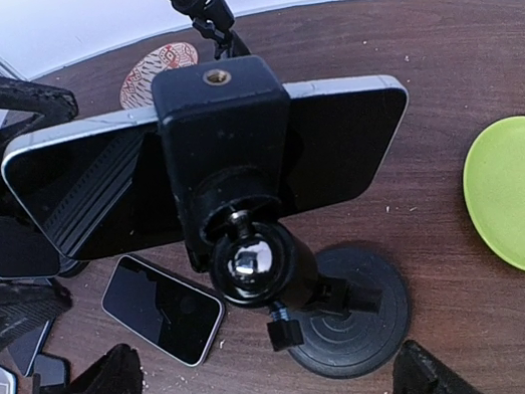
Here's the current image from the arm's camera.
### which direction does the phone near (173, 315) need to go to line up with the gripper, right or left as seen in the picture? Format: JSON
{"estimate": "right"}

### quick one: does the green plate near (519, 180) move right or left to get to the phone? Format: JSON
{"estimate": "left"}

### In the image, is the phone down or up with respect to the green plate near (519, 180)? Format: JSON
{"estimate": "down"}

